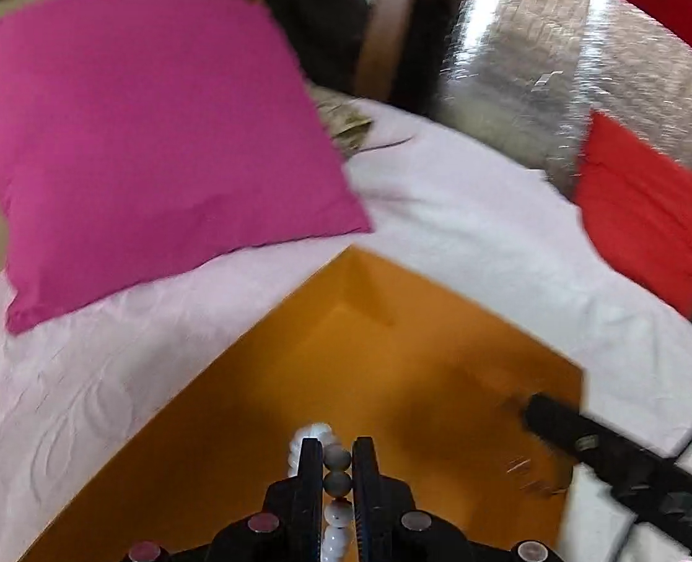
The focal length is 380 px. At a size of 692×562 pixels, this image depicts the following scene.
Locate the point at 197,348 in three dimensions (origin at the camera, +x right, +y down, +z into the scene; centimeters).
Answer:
(-11.0, 4.7, 26.3)

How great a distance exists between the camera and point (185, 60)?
29.3cm

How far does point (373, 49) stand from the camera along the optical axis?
708mm

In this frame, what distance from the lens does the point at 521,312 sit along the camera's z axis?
379mm

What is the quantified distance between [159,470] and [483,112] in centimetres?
100.2

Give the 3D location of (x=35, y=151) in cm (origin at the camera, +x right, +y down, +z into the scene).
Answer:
(-23.6, -11.7, 21.2)

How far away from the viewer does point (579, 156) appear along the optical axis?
811mm

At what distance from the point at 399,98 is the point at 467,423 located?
2.617ft

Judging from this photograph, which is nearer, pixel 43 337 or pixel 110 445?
pixel 110 445

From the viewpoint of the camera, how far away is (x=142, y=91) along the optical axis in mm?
262

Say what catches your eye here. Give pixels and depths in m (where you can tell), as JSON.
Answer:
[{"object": "pale bedspread", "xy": [41, 397], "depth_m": 0.196}, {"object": "bead bracelet", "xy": [336, 505]}, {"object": "orange box", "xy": [233, 422], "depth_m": 0.212}]

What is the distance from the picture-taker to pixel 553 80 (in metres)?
0.744

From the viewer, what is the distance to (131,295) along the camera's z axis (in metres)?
0.286

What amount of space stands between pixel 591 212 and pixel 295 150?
65.2cm

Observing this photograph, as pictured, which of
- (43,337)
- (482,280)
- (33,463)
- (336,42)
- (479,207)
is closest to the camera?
(33,463)

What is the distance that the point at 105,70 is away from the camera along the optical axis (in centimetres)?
24.3

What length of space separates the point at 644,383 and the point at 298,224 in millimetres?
430

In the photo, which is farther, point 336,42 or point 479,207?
point 336,42
